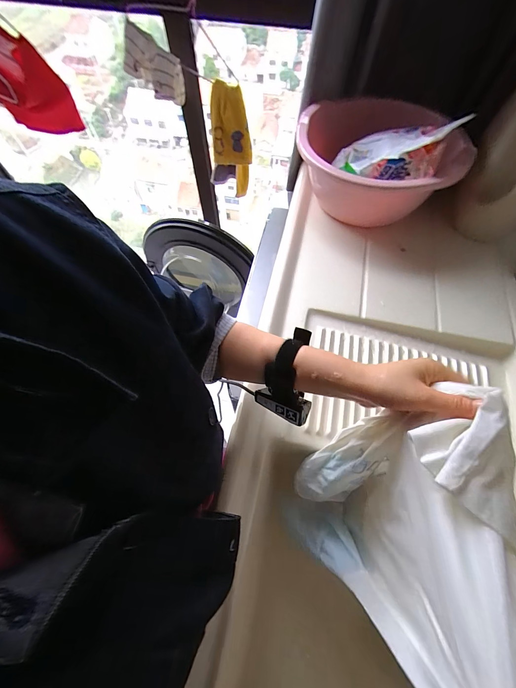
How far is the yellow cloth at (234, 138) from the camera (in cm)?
83.0
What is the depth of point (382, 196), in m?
0.549
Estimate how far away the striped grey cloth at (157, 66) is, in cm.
71.3
